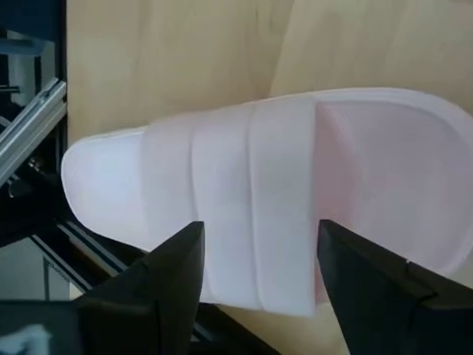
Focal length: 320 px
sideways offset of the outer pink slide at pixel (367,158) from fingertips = Right: 4.3 cm
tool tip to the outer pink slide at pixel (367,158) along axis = 2.3 cm
